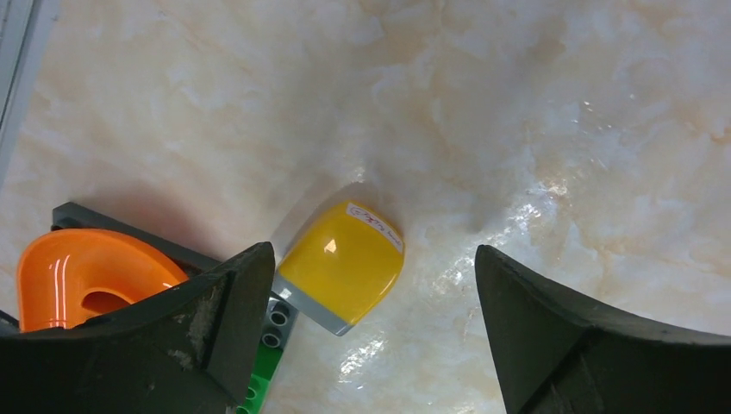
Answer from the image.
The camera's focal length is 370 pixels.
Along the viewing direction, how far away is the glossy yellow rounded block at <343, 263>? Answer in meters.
roughly 0.151 m
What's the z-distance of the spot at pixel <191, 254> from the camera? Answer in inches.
roughly 7.2 in
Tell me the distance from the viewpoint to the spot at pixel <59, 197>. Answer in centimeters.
roughly 18.4 cm
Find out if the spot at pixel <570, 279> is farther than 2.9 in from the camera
yes
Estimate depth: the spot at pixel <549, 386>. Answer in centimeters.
roughly 8.6 cm
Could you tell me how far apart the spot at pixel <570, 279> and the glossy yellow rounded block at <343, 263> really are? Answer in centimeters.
roughly 10.0 cm
